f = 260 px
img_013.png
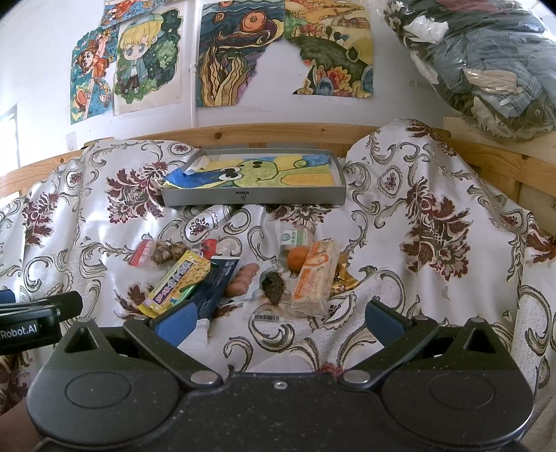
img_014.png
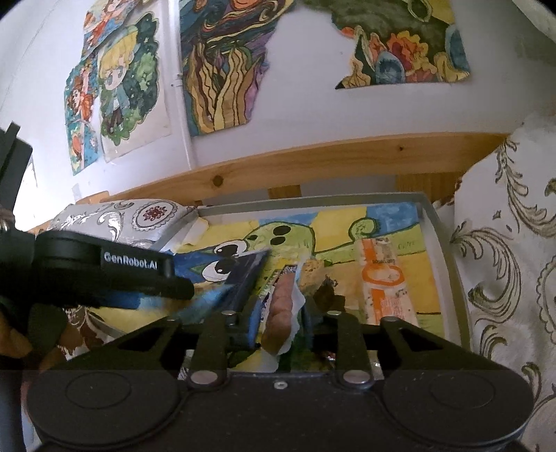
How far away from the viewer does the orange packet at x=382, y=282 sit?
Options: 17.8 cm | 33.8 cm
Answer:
17.8 cm
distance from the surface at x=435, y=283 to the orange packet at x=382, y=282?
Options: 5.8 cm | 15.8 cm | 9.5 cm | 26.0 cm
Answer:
5.8 cm
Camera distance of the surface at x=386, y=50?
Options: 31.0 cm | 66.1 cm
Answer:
31.0 cm
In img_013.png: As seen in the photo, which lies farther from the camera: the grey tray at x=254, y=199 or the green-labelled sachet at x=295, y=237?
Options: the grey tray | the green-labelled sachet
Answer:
the grey tray
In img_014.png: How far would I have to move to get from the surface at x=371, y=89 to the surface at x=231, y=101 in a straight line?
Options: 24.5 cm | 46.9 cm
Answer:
24.5 cm
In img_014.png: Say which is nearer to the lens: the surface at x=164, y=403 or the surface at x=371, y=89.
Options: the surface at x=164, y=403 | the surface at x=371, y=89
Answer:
the surface at x=164, y=403
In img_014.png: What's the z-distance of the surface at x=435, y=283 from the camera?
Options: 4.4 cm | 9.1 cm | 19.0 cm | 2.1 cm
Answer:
19.0 cm
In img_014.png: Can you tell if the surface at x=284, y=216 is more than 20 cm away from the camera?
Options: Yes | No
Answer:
Yes
